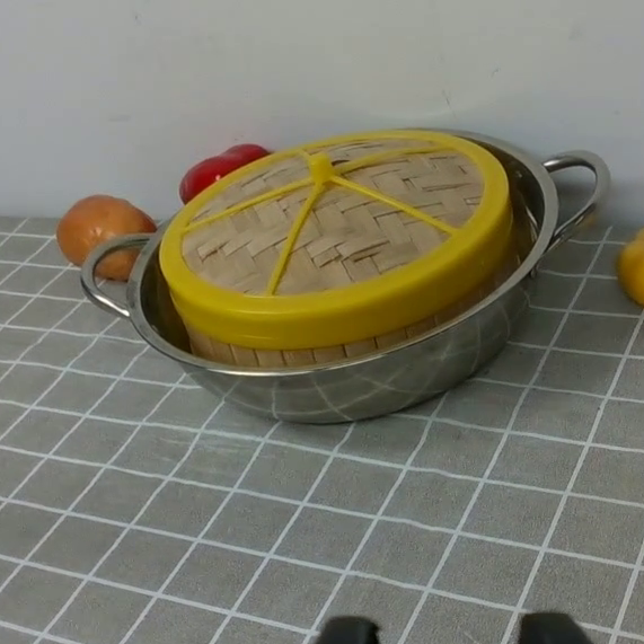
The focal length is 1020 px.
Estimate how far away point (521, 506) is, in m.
0.538
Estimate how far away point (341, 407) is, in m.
0.596
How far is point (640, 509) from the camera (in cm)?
51.9
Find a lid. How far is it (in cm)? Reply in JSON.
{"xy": [345, 238], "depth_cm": 60.0}
